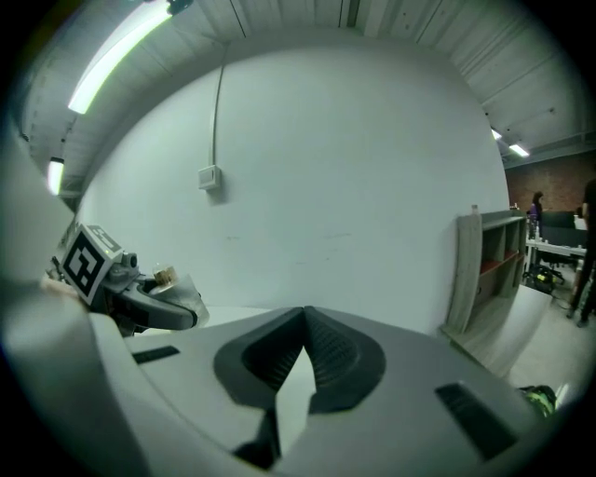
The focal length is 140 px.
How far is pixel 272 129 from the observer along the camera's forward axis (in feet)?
1.637

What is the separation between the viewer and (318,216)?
523 millimetres

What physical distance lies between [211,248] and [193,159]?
44.2 cm

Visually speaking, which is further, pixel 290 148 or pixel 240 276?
pixel 240 276

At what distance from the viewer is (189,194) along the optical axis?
54.9 centimetres

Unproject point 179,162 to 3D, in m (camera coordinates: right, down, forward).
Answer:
(-0.620, -0.380, 0.539)

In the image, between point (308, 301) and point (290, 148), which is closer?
point (290, 148)

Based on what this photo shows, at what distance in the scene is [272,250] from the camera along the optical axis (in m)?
0.546

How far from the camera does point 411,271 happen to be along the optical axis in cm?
51.9

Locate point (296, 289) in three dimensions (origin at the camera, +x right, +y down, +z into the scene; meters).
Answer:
(-0.015, 0.215, 0.556)

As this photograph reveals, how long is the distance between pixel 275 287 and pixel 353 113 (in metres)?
0.819

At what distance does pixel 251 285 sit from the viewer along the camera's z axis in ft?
1.859

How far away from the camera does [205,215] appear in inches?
21.72

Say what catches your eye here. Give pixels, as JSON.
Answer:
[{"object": "bottle", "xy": [166, 275]}]

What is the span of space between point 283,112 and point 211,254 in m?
0.701

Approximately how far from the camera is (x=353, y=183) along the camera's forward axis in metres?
0.502

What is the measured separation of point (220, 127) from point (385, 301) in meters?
1.101
